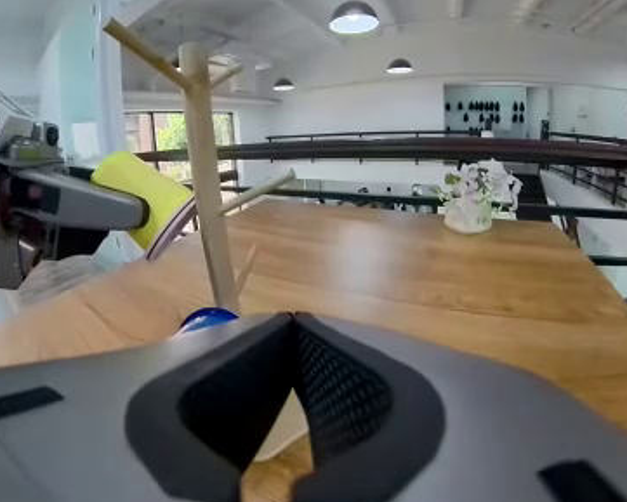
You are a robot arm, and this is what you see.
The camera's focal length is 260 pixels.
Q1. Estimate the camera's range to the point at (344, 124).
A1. Estimated at 6.864 m.

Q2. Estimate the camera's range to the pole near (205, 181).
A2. Estimated at 0.177 m.

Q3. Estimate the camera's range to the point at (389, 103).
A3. Estimated at 6.226 m.

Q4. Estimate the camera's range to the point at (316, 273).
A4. Estimated at 0.540 m.

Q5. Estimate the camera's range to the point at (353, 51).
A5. Estimated at 5.573 m.

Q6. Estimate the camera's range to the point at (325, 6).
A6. Estimated at 3.790 m.

